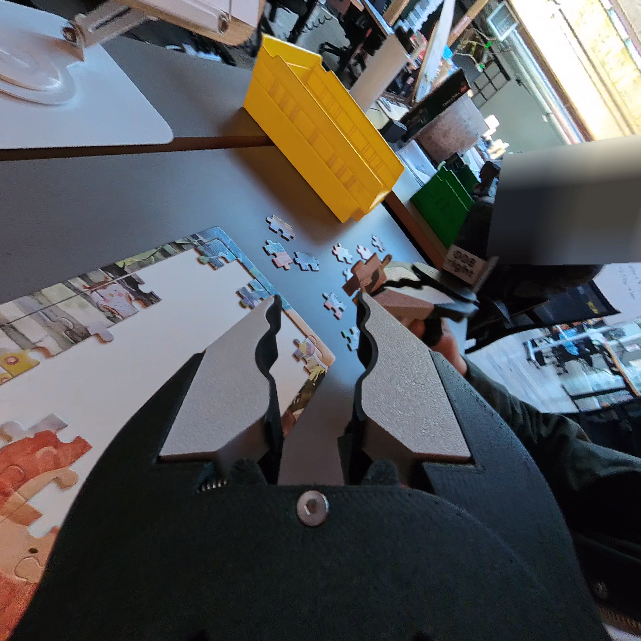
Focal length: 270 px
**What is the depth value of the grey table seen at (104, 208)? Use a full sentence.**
Along the camera's viewing axis, the grey table seen at (104, 208) is 24.1 cm out.

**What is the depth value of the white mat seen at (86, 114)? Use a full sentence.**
Along the camera's viewing axis, the white mat seen at (86, 114) is 26.6 cm out.

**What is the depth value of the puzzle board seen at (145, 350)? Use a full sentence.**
Along the camera's viewing axis, the puzzle board seen at (145, 350) is 21.2 cm out.

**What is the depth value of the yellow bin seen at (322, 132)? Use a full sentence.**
Along the camera's viewing axis, the yellow bin seen at (322, 132) is 42.9 cm out.

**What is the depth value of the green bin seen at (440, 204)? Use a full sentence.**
Along the camera's viewing axis, the green bin seen at (440, 204) is 77.0 cm out.

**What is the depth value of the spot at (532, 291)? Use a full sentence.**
Along the camera's viewing axis, the spot at (532, 291) is 105.1 cm out.

